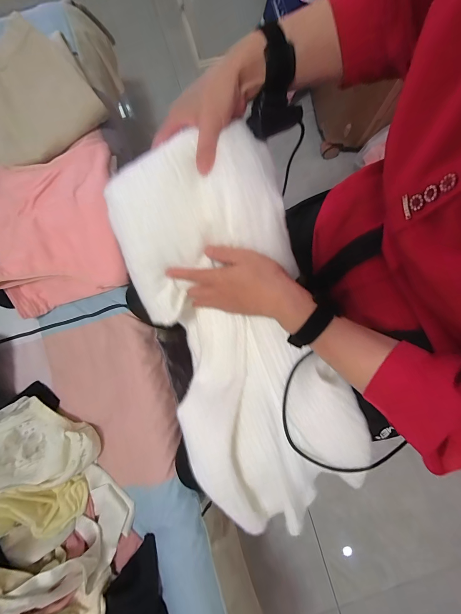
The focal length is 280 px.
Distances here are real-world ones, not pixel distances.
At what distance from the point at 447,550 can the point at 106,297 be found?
3.978ft

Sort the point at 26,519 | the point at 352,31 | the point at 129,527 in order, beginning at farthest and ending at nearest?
the point at 129,527, the point at 26,519, the point at 352,31

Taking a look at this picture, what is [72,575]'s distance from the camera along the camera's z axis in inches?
17.73

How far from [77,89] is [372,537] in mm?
1431

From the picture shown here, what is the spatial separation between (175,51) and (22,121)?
95.3 centimetres

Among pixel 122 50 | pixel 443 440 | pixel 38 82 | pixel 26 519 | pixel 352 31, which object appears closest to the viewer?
pixel 443 440

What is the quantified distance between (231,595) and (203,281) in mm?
544

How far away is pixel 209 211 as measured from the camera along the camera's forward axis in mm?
330

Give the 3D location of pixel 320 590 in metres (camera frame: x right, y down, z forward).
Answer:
(0.262, 0.828, 0.828)

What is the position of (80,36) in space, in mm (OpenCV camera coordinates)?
(-363, -654, 687)

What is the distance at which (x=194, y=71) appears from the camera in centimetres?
112.5

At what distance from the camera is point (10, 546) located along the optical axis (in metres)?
0.439

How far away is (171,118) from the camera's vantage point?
334 millimetres

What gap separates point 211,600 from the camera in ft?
1.540

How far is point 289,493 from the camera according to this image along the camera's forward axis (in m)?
0.416

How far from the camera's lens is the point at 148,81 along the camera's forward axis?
1.155 metres

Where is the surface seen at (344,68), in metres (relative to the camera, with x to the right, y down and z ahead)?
(0.135, -0.281, 0.335)

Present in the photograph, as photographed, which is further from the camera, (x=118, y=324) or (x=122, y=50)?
(x=122, y=50)

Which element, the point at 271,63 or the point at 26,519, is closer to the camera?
the point at 271,63

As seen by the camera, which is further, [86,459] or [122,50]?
[122,50]

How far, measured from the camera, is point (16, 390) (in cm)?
55.6

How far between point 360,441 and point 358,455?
24 mm

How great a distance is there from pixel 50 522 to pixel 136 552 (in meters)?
0.154
